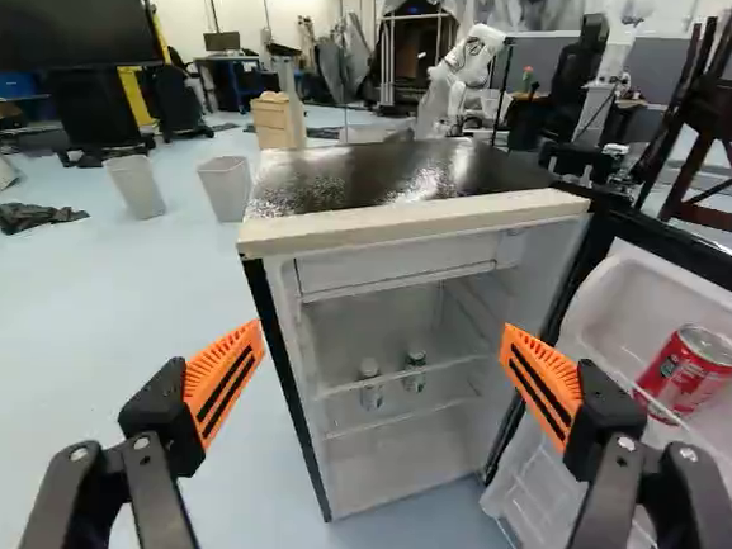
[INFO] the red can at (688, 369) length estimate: 90 mm
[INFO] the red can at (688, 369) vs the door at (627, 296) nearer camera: the red can
